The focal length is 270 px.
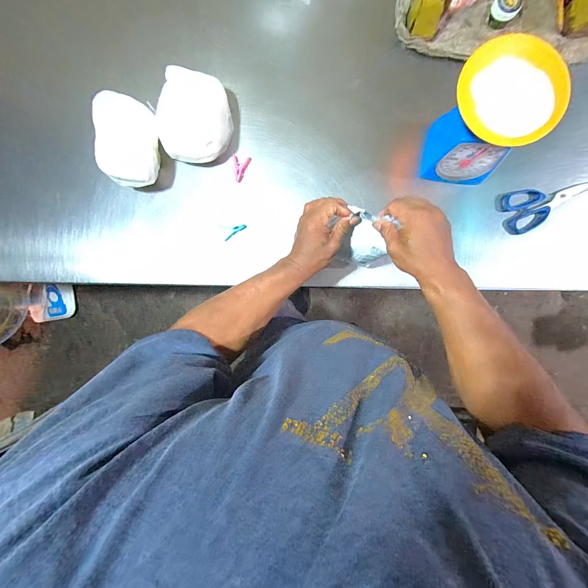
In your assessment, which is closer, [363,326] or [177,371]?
[177,371]

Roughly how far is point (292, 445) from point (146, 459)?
92 mm

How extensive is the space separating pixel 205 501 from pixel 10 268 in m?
0.805

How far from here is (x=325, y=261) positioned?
1.402 feet

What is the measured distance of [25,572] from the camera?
0.112 m

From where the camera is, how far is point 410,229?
35.4 centimetres

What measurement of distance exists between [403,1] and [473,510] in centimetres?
80.4

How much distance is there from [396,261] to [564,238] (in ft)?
1.848

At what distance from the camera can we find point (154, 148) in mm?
524

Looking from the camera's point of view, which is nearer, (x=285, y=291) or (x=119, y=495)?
(x=119, y=495)

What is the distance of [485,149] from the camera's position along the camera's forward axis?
1.540 feet

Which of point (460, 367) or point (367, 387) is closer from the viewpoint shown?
point (367, 387)

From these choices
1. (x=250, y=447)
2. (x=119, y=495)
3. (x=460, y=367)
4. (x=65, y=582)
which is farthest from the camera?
(x=460, y=367)

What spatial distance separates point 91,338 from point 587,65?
2.256 metres

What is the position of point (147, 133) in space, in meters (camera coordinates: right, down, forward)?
(-0.278, -0.304, 0.511)

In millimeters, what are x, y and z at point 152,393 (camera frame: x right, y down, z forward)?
(-114, 80, 218)

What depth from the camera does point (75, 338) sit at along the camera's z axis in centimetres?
164.5

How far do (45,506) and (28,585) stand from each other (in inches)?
1.13

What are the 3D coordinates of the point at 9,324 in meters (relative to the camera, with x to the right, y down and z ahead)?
(-1.385, 0.147, 1.310)

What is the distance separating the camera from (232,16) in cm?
58.9

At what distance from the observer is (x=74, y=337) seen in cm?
163.9

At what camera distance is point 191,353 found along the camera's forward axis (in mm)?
326

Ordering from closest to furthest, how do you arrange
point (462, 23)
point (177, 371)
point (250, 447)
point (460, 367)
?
point (250, 447), point (177, 371), point (460, 367), point (462, 23)
